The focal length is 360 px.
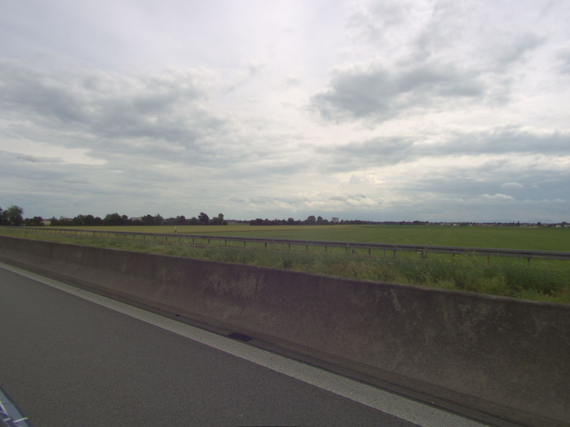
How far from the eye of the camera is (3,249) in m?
13.5

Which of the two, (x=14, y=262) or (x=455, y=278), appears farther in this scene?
(x=14, y=262)

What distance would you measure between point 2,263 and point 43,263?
366 centimetres

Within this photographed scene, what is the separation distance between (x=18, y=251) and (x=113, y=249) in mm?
6287

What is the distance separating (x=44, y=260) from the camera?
10.0 metres

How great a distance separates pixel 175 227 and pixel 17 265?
711 inches

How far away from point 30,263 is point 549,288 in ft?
40.7

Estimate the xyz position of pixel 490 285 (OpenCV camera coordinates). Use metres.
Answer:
(2.00, 0.69, 3.55)

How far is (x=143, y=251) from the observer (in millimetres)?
7424

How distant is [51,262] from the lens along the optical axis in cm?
962

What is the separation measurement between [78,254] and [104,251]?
4.94 ft

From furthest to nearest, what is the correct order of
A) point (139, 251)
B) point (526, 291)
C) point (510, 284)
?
point (139, 251)
point (510, 284)
point (526, 291)

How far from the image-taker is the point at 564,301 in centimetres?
278

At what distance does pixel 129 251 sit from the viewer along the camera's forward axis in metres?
7.99

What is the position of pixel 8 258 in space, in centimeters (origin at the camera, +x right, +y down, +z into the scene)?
(-974, 155, 1220)

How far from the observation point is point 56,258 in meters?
9.50

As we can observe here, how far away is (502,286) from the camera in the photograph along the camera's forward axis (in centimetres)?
343

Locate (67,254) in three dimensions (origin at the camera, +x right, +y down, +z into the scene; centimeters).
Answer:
(-565, 103, 902)

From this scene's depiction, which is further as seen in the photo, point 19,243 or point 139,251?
point 19,243

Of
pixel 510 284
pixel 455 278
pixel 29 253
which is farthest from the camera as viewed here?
pixel 29 253

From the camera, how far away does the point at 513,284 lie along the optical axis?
3.39 m

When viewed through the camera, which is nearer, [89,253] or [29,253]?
[89,253]

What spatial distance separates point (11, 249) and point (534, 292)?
1552 cm
